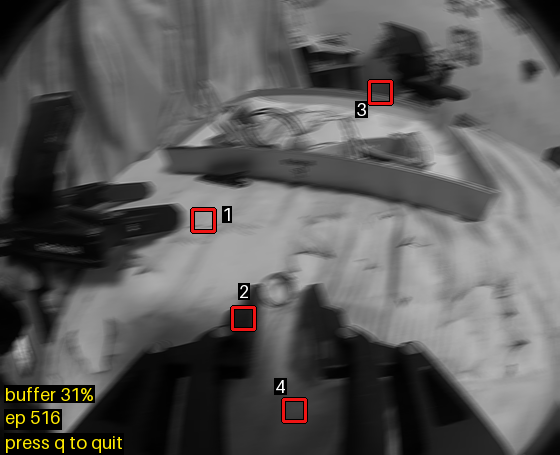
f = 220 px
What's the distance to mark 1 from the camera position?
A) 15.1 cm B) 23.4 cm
A
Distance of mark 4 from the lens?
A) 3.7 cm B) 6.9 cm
B
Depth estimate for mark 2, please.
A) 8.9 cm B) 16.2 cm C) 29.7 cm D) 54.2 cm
A
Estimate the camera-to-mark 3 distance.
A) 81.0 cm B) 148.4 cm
B
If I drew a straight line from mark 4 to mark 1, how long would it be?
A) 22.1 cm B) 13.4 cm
B
